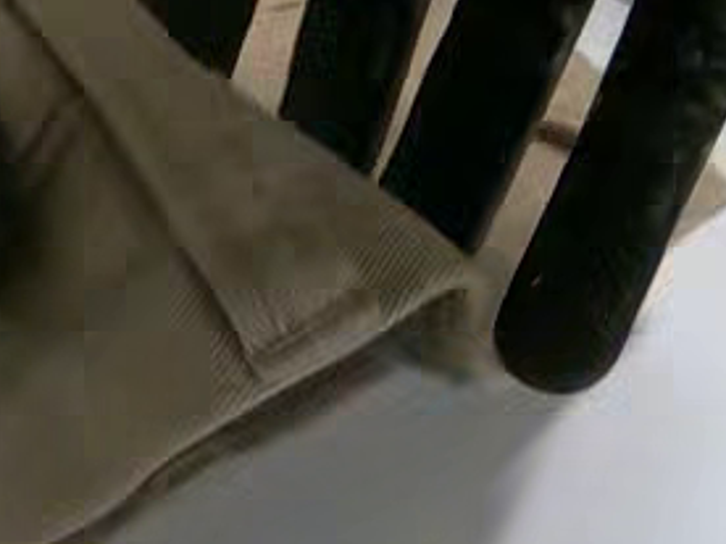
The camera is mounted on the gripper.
Which of the two, pixel (x=658, y=361) or pixel (x=419, y=529), is further from the camera?

pixel (x=658, y=361)

Can you tell how far pixel (x=145, y=519) is from the camera in cm? Just the number.

12.4

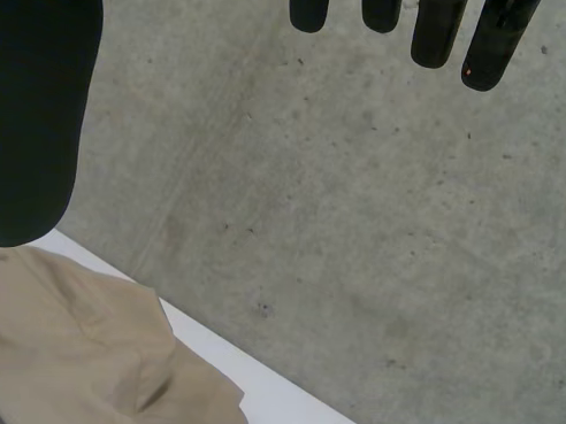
Which of the two, pixel (x=75, y=309) or pixel (x=427, y=246), is further from the camera?

pixel (x=427, y=246)

Can you tell how far pixel (x=112, y=55) is from the camera in cm? Just the number.

71.5

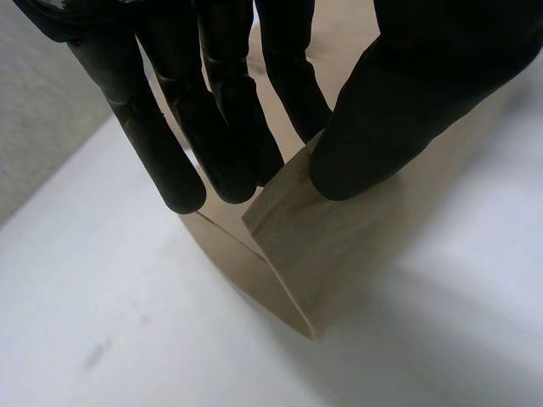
Which of the two, pixel (x=209, y=251) or pixel (x=492, y=293), is further from the camera?

pixel (x=209, y=251)

Can you tell how far pixel (x=92, y=98) is from the camera in cm? Just the number.

70.6

